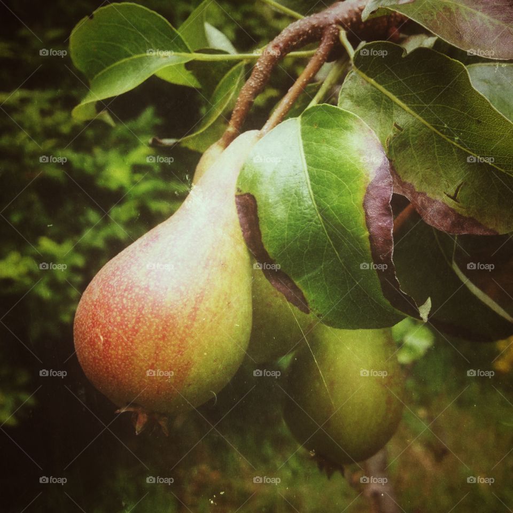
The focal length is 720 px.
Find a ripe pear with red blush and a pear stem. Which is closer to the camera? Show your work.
Ripe pear with red blush: pixel (174, 302), depth ≈ 21.3 cm
Pear stem: pixel (303, 78), depth ≈ 24.1 cm
Depths: 21.3 < 24.1
Closer: ripe pear with red blush
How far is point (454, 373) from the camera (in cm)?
25.7
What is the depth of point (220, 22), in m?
0.265
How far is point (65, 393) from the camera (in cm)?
25.1
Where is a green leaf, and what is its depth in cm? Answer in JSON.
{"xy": [324, 217], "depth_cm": 21.4}
